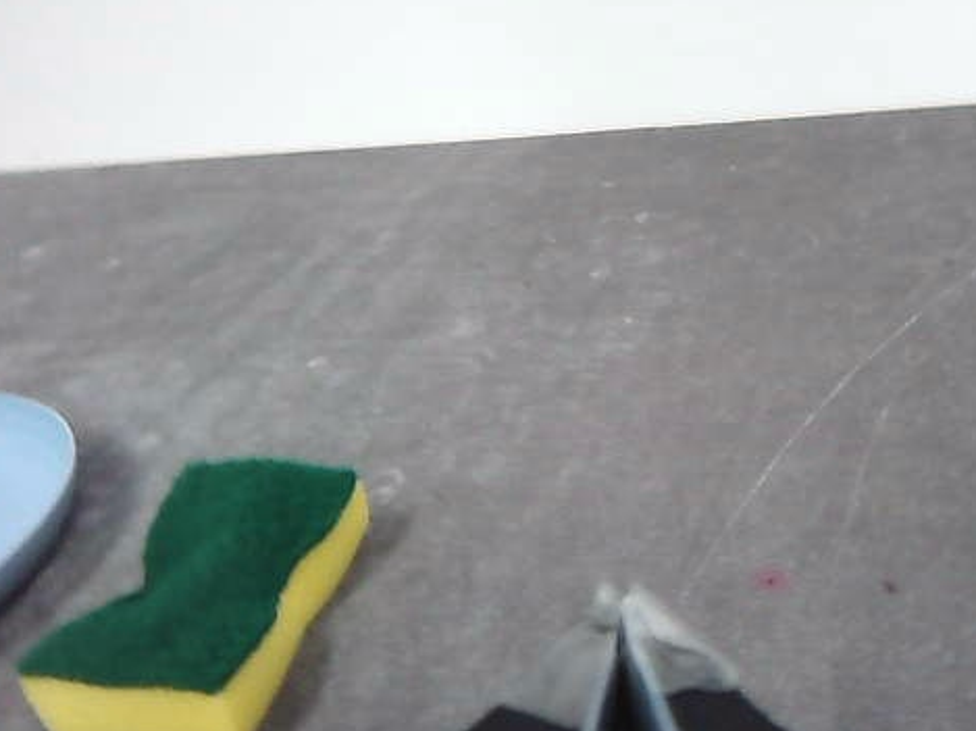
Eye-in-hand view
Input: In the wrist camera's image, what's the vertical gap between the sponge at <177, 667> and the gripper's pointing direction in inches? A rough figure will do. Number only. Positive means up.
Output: -3
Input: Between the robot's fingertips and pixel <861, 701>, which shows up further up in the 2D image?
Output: the robot's fingertips
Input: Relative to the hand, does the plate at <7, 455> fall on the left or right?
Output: left
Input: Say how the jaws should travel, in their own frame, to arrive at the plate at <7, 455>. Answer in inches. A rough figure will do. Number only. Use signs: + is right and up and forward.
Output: -10, -3, 10
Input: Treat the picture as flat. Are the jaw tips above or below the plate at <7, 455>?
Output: below
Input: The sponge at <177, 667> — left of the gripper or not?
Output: yes
